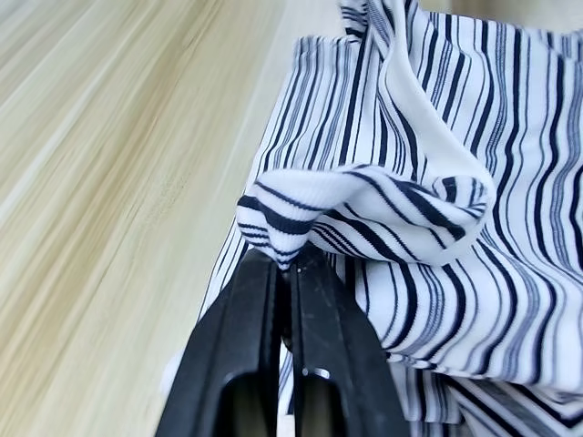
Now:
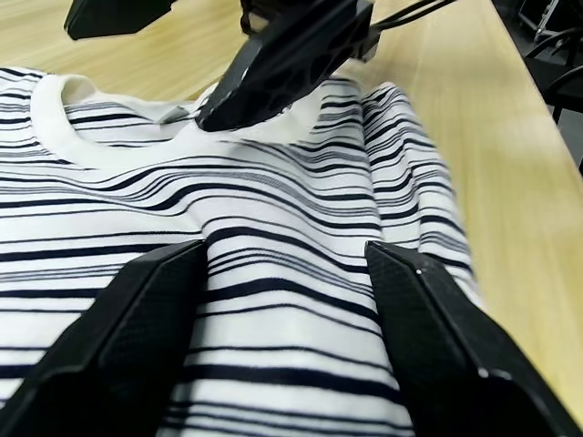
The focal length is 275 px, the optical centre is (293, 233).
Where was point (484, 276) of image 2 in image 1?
out of view
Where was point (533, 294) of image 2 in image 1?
out of view
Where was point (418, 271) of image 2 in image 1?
on the gripper
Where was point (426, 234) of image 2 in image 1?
out of view
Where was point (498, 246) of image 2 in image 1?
out of view
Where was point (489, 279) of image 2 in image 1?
out of view
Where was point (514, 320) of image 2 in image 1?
out of view
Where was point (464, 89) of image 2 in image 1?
out of view
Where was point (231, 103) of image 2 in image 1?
moved
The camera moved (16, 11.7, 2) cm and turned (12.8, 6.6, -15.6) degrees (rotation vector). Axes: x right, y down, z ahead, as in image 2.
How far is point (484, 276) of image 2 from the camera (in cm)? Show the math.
Same point in image 1: out of view, so can't triangulate
Depth by eye ≈ 11.2 cm
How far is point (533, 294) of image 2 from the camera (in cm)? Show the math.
Same point in image 1: out of view, so can't triangulate
Depth by eye ≈ 10.8 cm
